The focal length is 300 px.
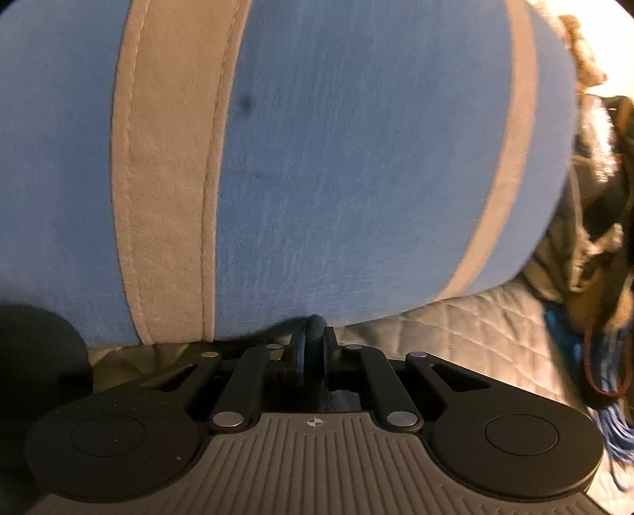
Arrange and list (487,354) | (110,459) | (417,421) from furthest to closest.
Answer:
(487,354), (417,421), (110,459)

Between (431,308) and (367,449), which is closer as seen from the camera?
(367,449)

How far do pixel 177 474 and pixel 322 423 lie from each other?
0.04m

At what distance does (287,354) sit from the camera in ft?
0.32

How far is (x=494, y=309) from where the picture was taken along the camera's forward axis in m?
0.28

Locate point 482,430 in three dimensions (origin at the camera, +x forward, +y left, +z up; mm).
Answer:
(52, -39, -39)

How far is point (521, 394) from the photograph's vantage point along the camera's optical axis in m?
0.06

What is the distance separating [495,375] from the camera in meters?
0.20

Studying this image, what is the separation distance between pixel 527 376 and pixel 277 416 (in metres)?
0.28

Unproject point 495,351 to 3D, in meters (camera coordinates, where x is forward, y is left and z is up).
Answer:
(0.224, -0.163, -0.079)

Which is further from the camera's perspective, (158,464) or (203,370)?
(203,370)

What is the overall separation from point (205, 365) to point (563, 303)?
460 mm

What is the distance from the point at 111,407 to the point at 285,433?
0.05 m

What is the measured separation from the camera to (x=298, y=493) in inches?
1.63

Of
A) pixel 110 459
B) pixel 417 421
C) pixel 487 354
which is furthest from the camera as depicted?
pixel 487 354

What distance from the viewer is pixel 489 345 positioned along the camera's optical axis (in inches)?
9.00

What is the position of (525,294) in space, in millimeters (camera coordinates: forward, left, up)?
(327, -285, -40)

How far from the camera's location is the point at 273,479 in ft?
0.14

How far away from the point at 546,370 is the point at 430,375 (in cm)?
29.2

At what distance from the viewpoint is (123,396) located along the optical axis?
60mm

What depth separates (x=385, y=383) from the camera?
76 millimetres

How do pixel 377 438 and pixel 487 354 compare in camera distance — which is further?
pixel 487 354

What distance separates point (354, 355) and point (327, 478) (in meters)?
0.05
